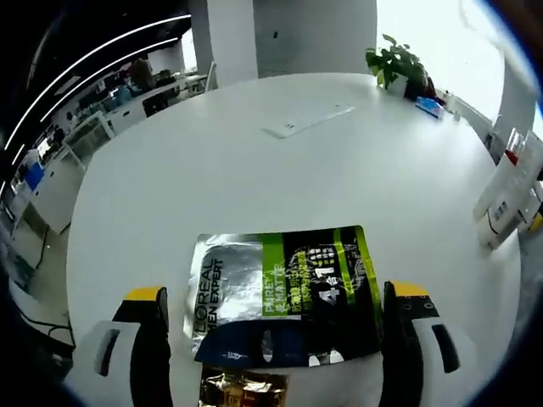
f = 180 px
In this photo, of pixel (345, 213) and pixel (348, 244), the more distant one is pixel (345, 213).
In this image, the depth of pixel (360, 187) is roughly 198 millimeters.
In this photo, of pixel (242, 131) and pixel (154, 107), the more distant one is pixel (154, 107).
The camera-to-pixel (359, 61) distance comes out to 1627 millimeters.
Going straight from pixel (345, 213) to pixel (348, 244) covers 37 millimeters.
